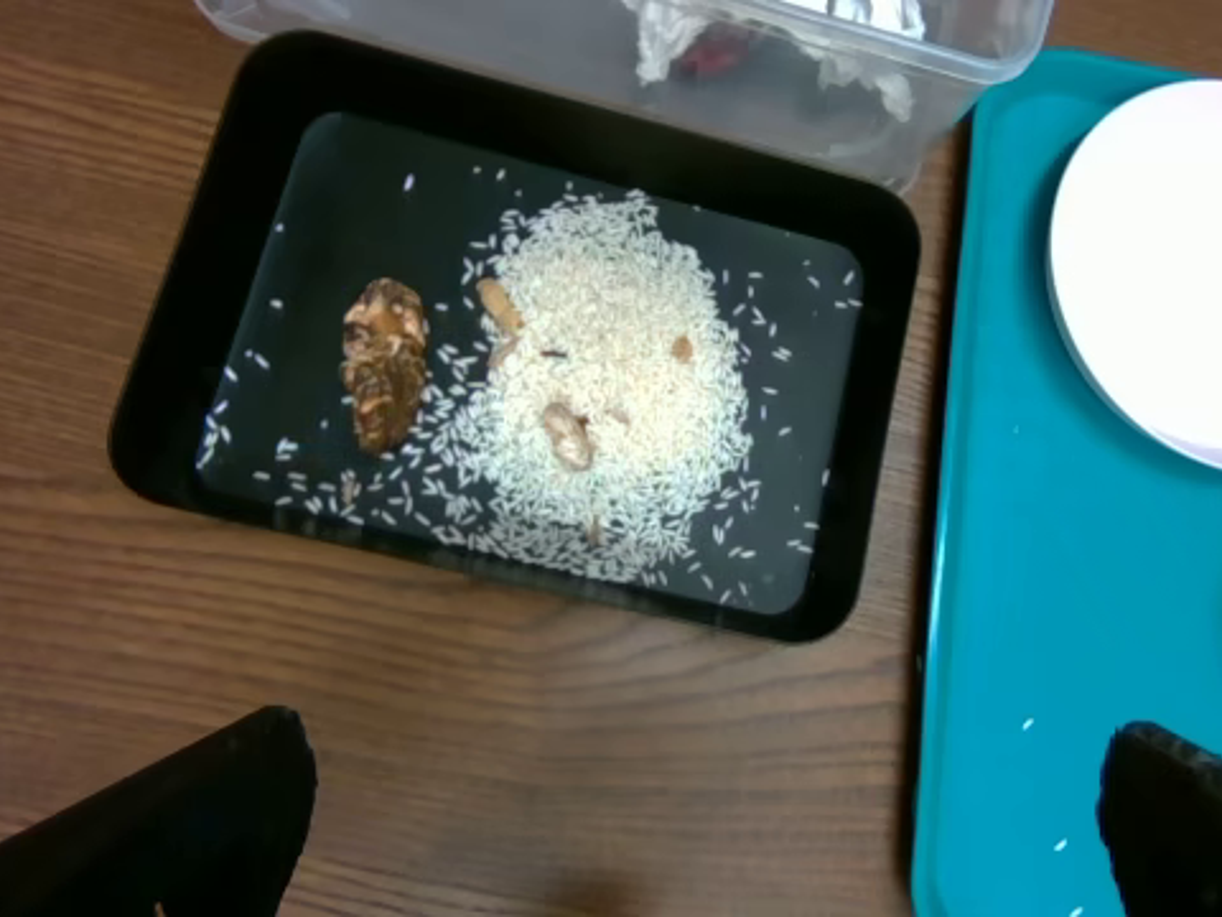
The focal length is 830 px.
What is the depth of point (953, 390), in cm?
35.4
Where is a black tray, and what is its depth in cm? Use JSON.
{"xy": [347, 118], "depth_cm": 34.5}
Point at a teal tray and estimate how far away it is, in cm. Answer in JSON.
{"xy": [1106, 543], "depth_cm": 36.3}
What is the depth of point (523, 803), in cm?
31.7
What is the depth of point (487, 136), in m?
0.344
